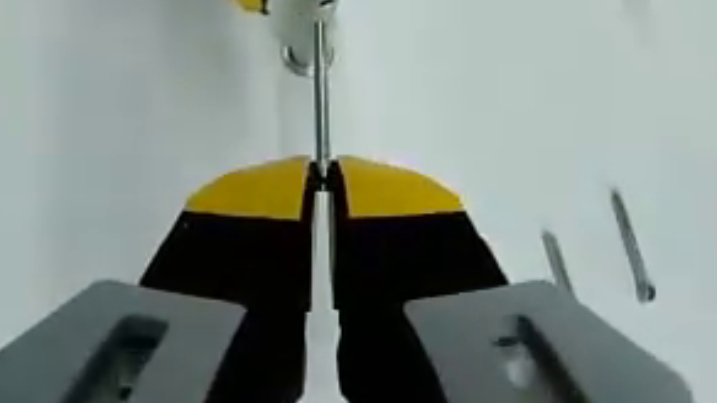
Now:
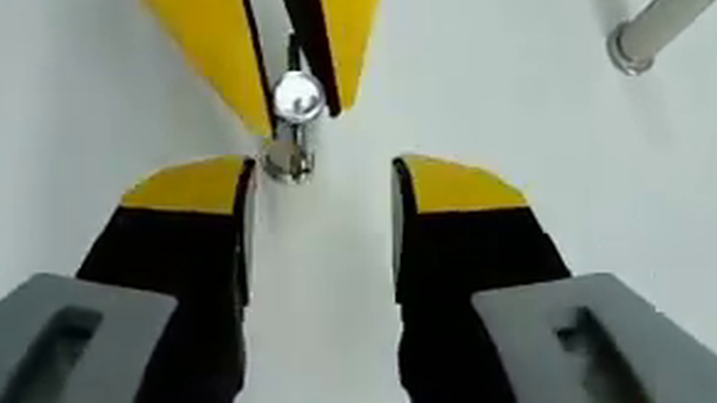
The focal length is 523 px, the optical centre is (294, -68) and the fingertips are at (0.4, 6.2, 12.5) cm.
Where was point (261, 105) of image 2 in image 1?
out of view
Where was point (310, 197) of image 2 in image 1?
[334, 84]
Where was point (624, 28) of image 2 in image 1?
out of view
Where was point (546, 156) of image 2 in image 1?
[545, 61]
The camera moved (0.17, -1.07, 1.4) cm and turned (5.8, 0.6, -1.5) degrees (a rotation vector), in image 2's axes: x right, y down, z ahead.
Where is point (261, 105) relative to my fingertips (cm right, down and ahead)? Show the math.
In image 1: out of view, so can't triangulate
Estimated depth ~ 11.2 cm
Right of the camera ~ -0.7 cm
Down from the camera ~ 3.9 cm
Offset = (right, down, depth) - fingertips = (-0.7, 3.9, 11.2) - (0.4, 6.2, 12.5) = (-1.1, -2.3, -1.3) cm
Between the fingers? no
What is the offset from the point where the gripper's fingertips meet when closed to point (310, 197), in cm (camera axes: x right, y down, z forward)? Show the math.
In image 1: (334, 84)
Lens distortion: too large to triangulate
Estimated depth ~ 16.0 cm
Right of the camera ~ 0.5 cm
Down from the camera ~ 9.0 cm
Offset = (right, down, depth) - fingertips = (0.5, 9.0, 16.0) - (0.4, 6.2, 12.5) = (0.1, 2.8, 3.5) cm
Between the fingers? no
